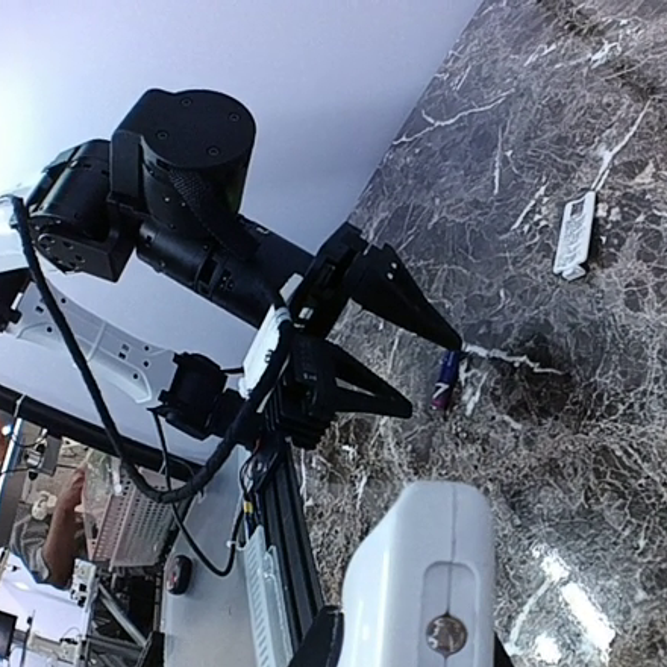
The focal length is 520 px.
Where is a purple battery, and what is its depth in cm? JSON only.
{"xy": [449, 367], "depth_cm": 33.3}
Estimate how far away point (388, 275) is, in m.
0.293
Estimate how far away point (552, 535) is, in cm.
21.8
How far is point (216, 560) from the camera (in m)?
0.637
